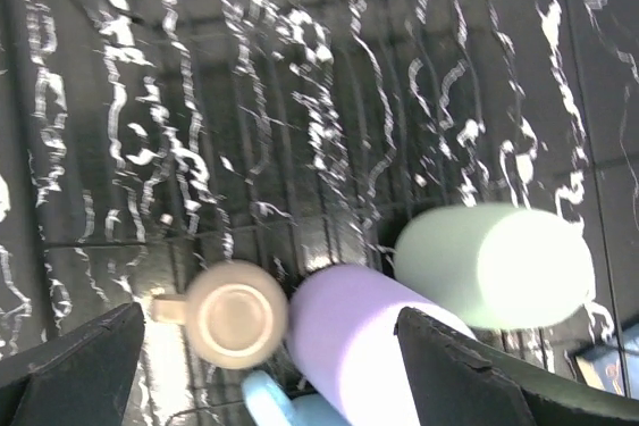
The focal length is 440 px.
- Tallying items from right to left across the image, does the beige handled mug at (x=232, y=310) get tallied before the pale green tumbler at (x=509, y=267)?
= no
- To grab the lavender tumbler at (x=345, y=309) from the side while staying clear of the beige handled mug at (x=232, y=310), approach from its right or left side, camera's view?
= right
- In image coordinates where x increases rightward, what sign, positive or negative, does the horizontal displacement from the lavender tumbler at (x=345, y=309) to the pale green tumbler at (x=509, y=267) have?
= positive
